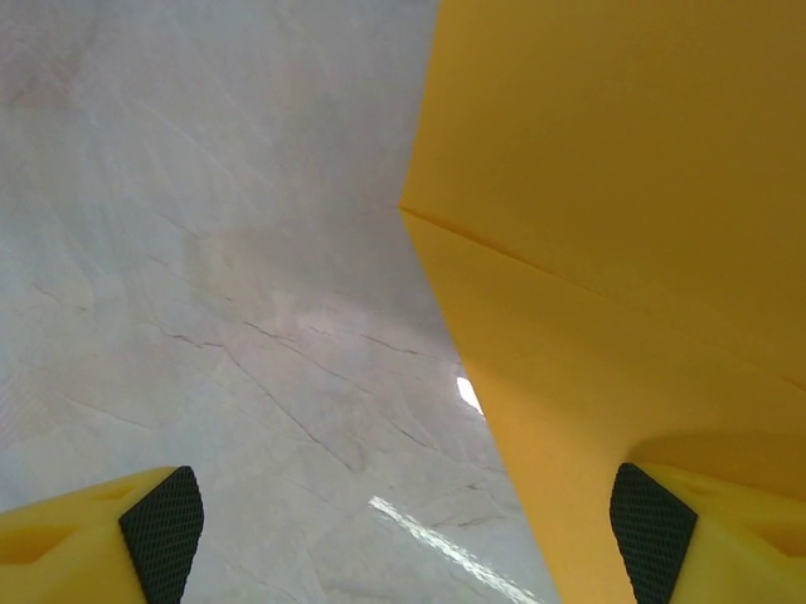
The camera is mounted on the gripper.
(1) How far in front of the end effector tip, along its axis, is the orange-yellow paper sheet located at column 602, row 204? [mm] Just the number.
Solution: 19
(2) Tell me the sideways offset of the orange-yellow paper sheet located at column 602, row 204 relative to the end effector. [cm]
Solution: 3.5 right
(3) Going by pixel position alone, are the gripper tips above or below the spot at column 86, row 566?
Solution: above
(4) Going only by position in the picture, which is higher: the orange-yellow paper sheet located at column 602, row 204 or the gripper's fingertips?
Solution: the orange-yellow paper sheet located at column 602, row 204
